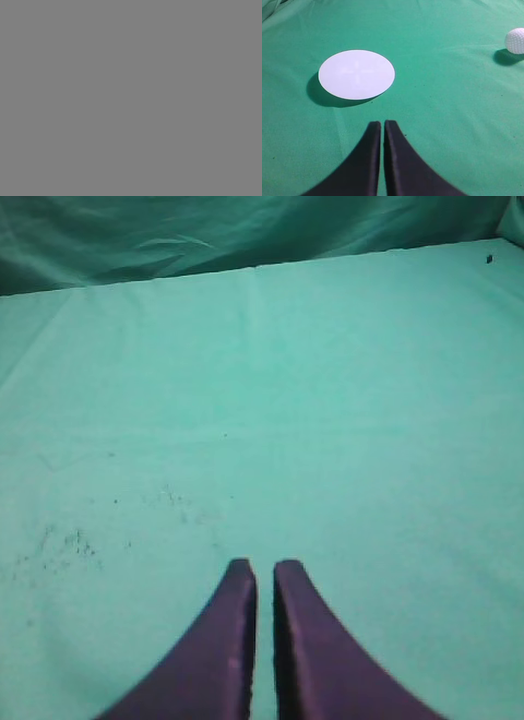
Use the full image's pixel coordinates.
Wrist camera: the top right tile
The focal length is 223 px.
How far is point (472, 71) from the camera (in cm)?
28.2
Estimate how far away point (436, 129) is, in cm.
22.1
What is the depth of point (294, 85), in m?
0.29
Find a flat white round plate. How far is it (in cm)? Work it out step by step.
Pixel: (356, 74)
Opposite edges: (318, 75), (395, 75)
Span in the image = 395 − 318 = 77 px
True span ≈ 9.7 cm
Depth = focal length × true span ÷ span in the image = 223 × 9.7 ÷ 77 = 28.1 cm
